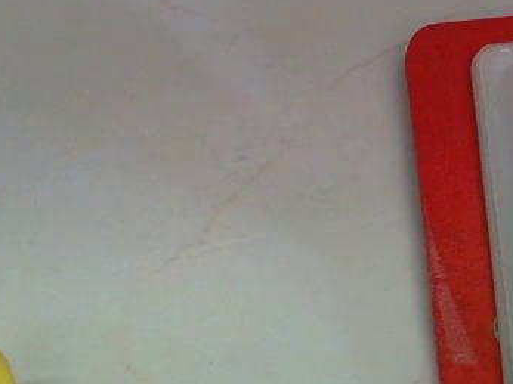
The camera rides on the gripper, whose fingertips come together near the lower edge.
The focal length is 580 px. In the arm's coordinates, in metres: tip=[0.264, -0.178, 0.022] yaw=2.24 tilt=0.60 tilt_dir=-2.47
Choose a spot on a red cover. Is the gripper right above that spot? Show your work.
Red cover: at (442, 50)
Where the gripper would land: (300, 364)
Error right in the image ≈ 0.027 m
Error up in the image ≈ 0.057 m
Image right, in the arm's axes = (cos(yaw), sin(yaw)) = (cos(2.24), sin(2.24)) = (-0.620, 0.784)
Image up, in the arm's axes = (-sin(yaw), cos(yaw)) = (-0.784, -0.620)
Move = error right × image right + error up × image up = 0.027 × (-0.620, 0.784) + 0.057 × (-0.784, -0.620) = (-0.061, -0.014) m
Goal = tip + move = (0.264, -0.178) + (-0.061, -0.014) = (0.203, -0.192) m
Length of the move = √((-0.061)² + (-0.014)²) = 0.063 m
Lined up (within 0.02 m)? 0.063 ≥ 0.02, so no
